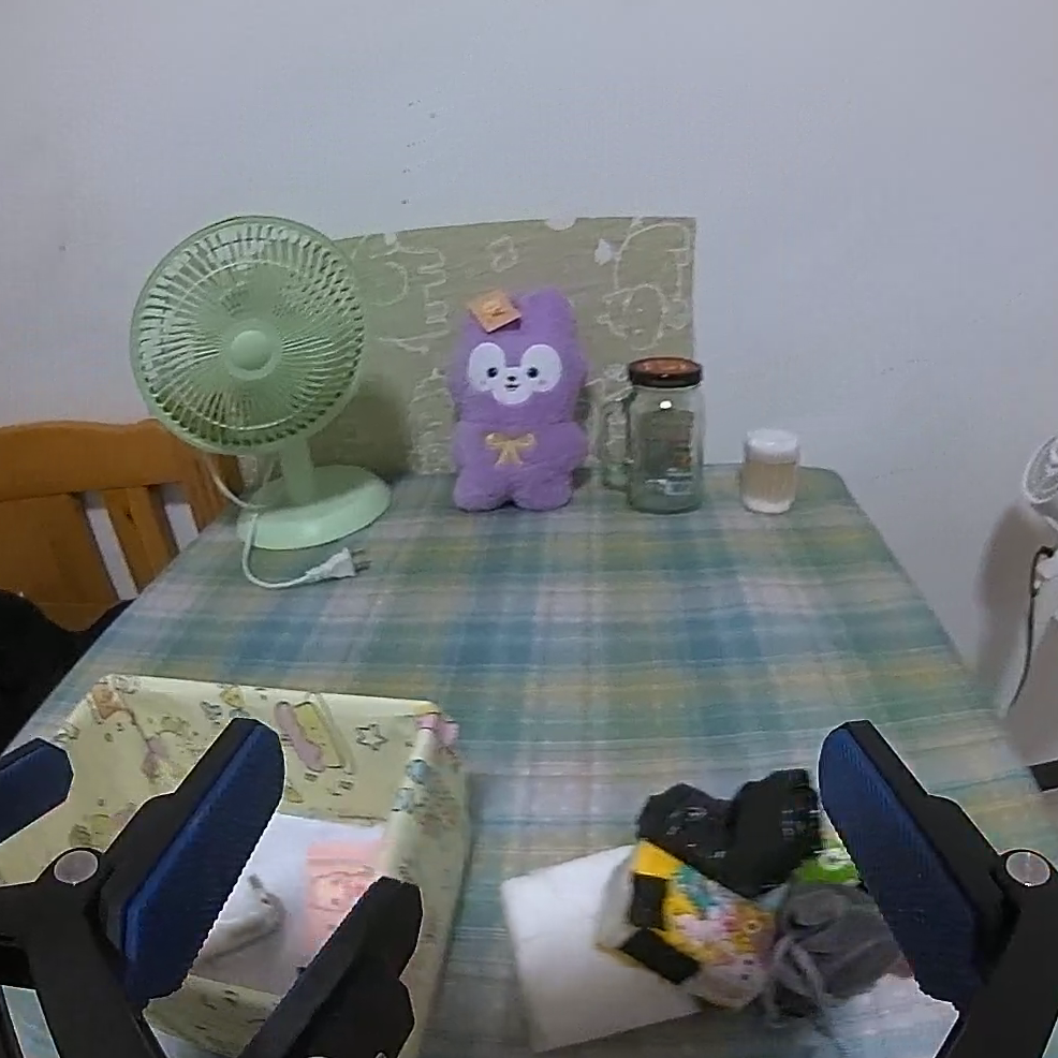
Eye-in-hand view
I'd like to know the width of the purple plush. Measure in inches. 4.8 inches
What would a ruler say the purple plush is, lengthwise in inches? 8.5 inches
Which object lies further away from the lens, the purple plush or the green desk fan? the purple plush
